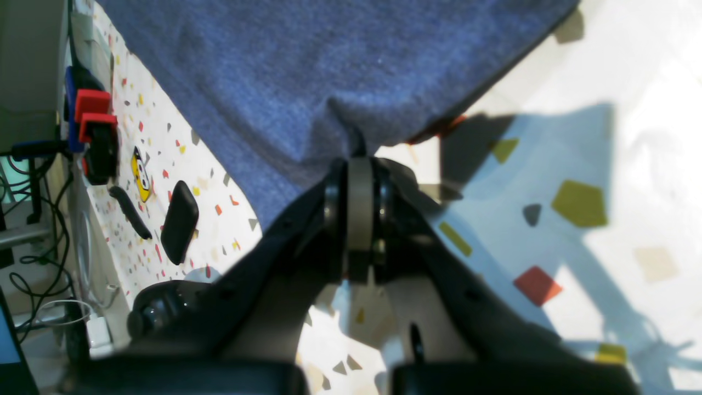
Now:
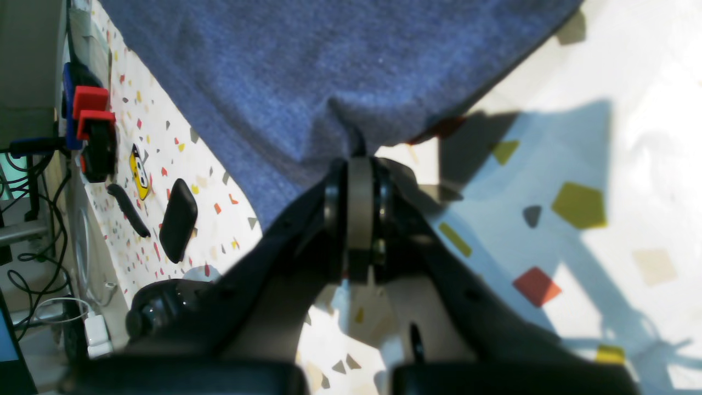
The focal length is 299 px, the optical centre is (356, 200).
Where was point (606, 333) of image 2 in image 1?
[607, 334]
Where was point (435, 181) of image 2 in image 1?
[435, 180]
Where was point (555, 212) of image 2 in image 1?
[555, 210]
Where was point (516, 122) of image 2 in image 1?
[515, 121]
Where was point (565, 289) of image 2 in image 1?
[566, 288]
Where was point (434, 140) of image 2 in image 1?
[434, 140]
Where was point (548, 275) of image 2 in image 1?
[549, 274]
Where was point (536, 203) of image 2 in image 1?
[536, 202]
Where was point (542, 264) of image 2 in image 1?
[543, 263]
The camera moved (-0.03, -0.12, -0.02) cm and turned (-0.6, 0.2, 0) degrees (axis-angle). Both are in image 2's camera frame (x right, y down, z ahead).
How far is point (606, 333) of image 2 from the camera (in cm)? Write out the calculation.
In image 1: (607, 334)
Lens distortion: small
With the camera's turn undone = (607, 334) rotated by (0.6, -0.2, 0) degrees = (604, 330)
Parallax in y = 330 - 333 = -3 px, too small to triangulate
Depth by eye: about 9.1 cm
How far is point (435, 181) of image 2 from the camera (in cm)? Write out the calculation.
In image 1: (435, 180)
Lens distortion: small
With the camera's turn undone = (435, 180) rotated by (0.6, -0.2, 0) degrees = (434, 177)
Parallax in y = 177 - 181 = -4 px, too small to triangulate
Depth by eye: about 11.4 cm
